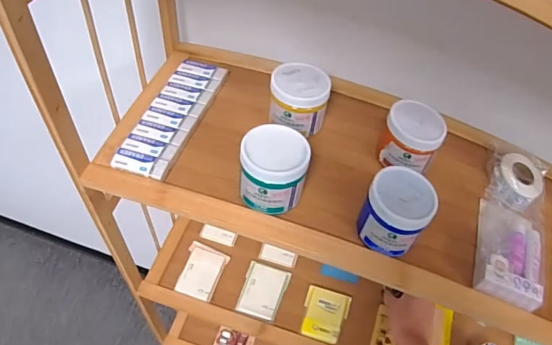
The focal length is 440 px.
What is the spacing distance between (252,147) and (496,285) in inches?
9.36

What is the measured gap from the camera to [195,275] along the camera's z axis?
0.631 metres

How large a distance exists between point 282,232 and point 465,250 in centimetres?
17.5

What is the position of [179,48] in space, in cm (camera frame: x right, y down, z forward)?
(-11.1, -15.4, 51.6)

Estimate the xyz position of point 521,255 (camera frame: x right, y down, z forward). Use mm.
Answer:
(236, 63, 370)

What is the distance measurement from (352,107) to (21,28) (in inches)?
13.20

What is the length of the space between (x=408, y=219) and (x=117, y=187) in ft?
0.842

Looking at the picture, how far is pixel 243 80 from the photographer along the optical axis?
496 mm

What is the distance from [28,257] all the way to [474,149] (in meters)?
1.407

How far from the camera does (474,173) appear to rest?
45.3 cm

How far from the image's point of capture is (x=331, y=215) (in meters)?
0.390

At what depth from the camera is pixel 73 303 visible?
49.10 inches

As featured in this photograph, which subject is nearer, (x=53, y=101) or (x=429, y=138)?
(x=53, y=101)

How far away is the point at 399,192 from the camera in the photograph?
344 millimetres

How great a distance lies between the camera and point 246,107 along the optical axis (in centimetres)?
46.7

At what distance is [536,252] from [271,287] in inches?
15.11

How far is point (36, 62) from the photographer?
0.289m

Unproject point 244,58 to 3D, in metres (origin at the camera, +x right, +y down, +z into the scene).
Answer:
(-0.034, -0.137, 0.516)

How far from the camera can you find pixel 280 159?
0.353 m
